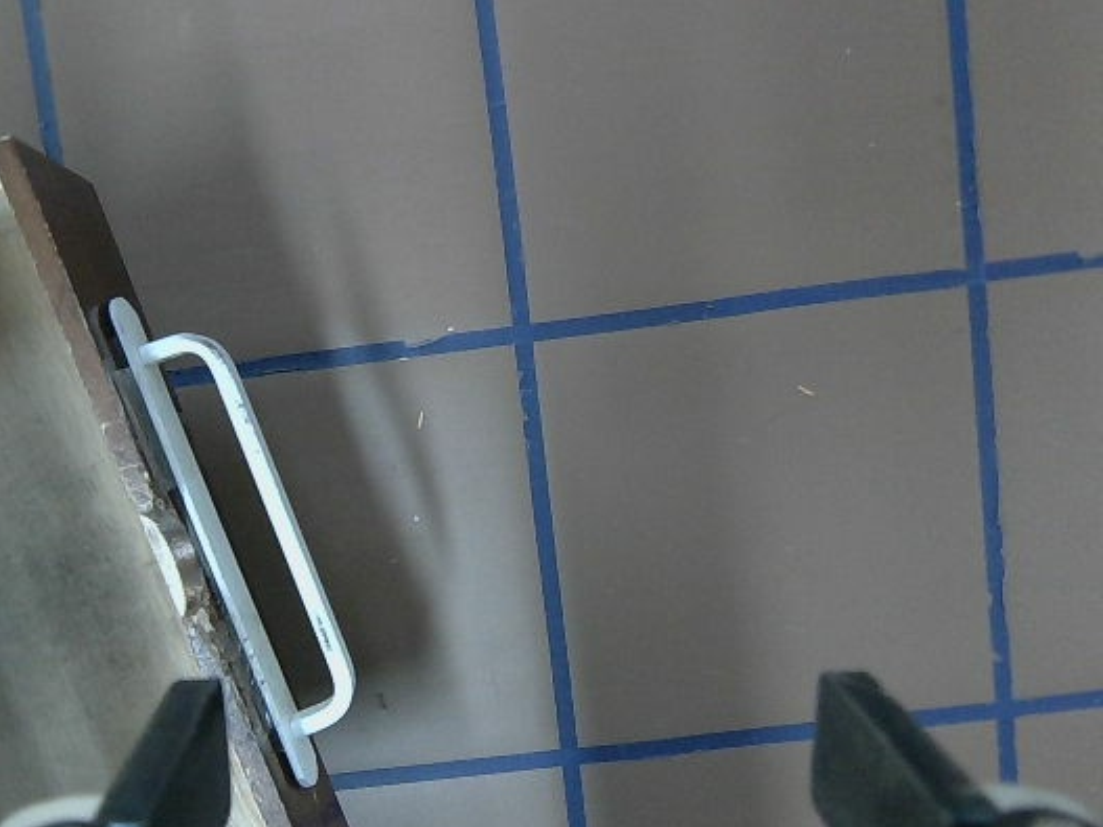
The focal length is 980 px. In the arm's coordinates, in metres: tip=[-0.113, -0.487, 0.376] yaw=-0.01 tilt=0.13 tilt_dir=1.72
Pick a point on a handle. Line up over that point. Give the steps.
Handle: pixel (302, 570)
Where the gripper would land: (503, 480)
Gap right in the image ≈ -0.080 m
Gap up in the image ≈ -0.019 m
Image right, in the arm's axes = (cos(yaw), sin(yaw)) = (cos(-0.01), sin(-0.01)) = (1.000, -0.010)
Image up, in the arm's axes = (-sin(yaw), cos(yaw)) = (0.010, 1.000)
Move = gap right · image right + gap up · image up = -0.080 · (1.000, -0.010) + (-0.019) · (0.010, 1.000) = (-0.080, -0.018) m
New position = tip + move = (-0.113, -0.487) + (-0.080, -0.018) = (-0.193, -0.505) m
Length of the move = √((-0.080)² + (-0.018)²) = 0.082 m
Lined up before moving (within 0.02 m)? 0.082 ≥ 0.02, so no
